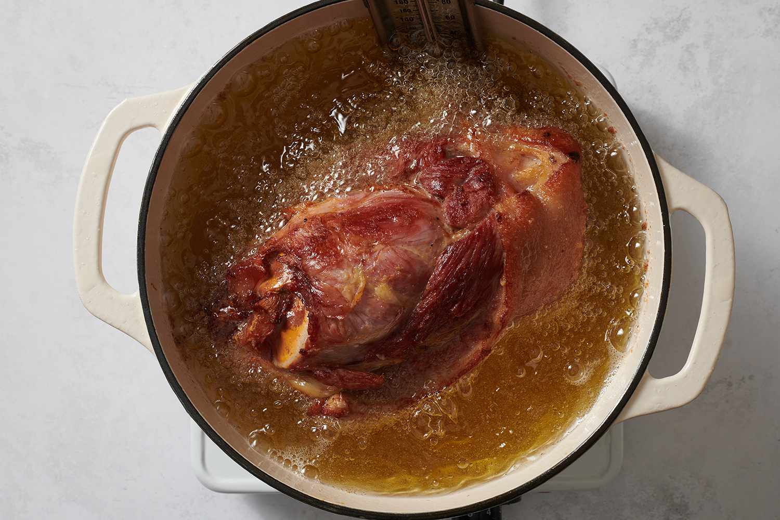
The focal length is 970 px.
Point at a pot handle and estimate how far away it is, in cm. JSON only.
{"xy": [711, 300], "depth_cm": 50.8}
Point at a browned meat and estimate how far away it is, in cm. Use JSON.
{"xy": [413, 267], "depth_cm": 50.8}
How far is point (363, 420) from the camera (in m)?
0.559
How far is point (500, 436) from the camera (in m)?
0.560
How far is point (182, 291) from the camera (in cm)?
55.8
